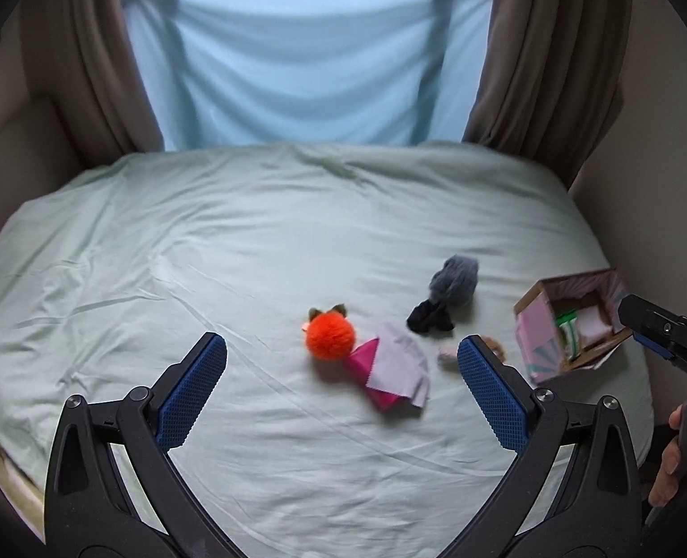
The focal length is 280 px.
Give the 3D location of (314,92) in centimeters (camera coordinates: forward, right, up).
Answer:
(79.8, -10.1, 64.6)

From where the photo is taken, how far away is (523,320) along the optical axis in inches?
17.29

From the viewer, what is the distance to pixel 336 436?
1.177ft

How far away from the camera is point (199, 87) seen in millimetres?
721

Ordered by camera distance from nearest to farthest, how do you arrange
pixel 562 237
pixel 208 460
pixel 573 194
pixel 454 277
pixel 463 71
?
pixel 208 460
pixel 454 277
pixel 562 237
pixel 463 71
pixel 573 194

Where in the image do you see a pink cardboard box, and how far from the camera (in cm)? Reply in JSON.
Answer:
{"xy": [535, 333], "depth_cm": 40.2}

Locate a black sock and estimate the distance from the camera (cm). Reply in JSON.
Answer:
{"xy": [429, 318], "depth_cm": 44.8}

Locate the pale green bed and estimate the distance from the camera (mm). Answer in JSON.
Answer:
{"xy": [209, 275], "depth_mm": 495}

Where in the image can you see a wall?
[647, 163]

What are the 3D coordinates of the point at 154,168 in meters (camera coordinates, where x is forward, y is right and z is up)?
(0.669, -0.601, 0.338)

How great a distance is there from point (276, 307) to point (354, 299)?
138mm

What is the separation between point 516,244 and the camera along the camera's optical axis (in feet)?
1.86

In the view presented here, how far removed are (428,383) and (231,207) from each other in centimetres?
55.2

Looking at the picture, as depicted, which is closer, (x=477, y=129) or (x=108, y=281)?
(x=108, y=281)

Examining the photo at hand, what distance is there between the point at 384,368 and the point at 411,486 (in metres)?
0.20

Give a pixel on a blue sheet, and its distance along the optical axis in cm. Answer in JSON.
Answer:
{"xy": [298, 65], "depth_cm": 70.6}

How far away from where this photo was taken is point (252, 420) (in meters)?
0.36

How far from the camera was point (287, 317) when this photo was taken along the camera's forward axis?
46.3cm

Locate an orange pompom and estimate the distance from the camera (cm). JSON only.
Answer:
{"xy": [330, 335], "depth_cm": 37.8}

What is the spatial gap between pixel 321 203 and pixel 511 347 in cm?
51.0

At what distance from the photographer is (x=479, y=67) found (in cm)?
68.4

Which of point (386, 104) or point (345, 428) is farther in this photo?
point (386, 104)

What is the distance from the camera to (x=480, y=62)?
66.5cm
